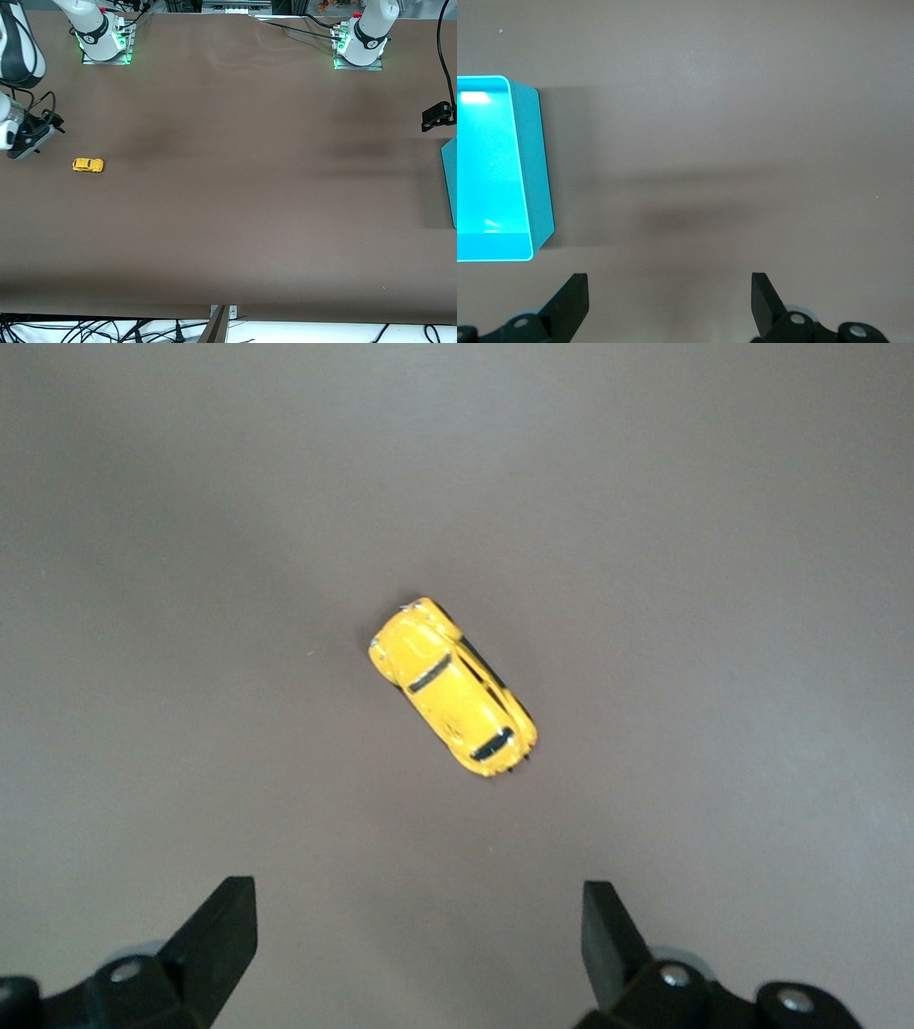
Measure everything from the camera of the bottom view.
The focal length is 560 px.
How far does the car seen at <451, 691> lie from the point of view of this shot, in mm?
282 millimeters
Estimate depth: the spot at <753, 815>. (in mm)
313 millimeters
What depth does the camera see the spot at <864, 422> at, in mm?
276 millimeters
Straight-line distance, the car seen at <451, 691> to the spot at <327, 697>, in mm?
85 millimeters
